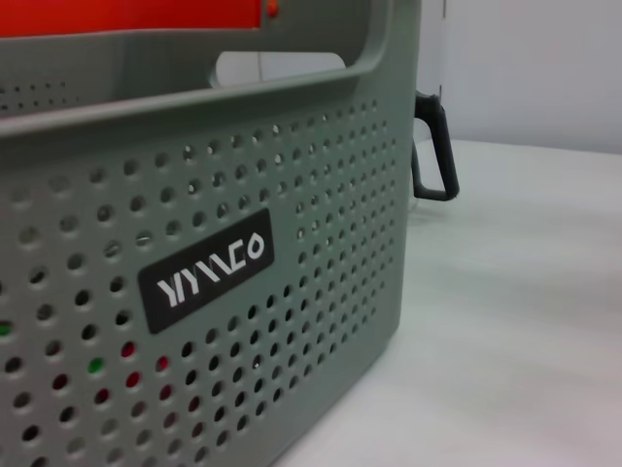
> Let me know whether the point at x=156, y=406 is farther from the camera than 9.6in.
No.
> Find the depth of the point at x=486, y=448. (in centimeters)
The depth is 26.2cm.
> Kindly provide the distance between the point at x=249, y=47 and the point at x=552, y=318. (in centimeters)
approx 25.8cm
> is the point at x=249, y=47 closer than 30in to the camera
Yes.
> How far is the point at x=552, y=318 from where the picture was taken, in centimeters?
Roughly 36.7cm.
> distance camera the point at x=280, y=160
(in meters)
About 0.212m from the camera.
